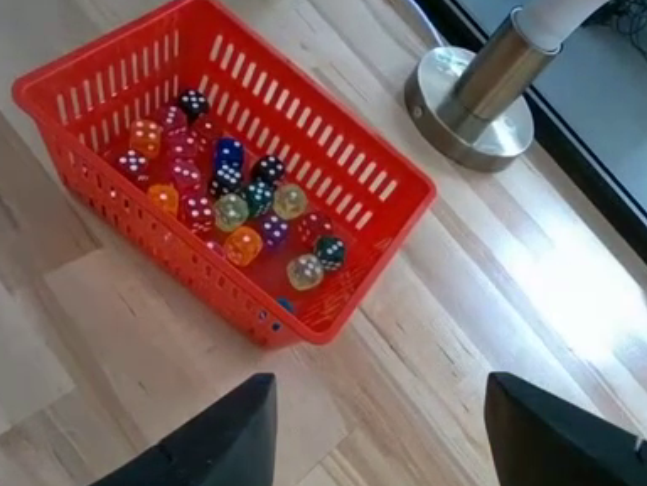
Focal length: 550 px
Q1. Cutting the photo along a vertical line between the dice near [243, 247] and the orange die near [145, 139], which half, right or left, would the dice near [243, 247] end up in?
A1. right

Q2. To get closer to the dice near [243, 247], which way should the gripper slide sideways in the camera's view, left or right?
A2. left

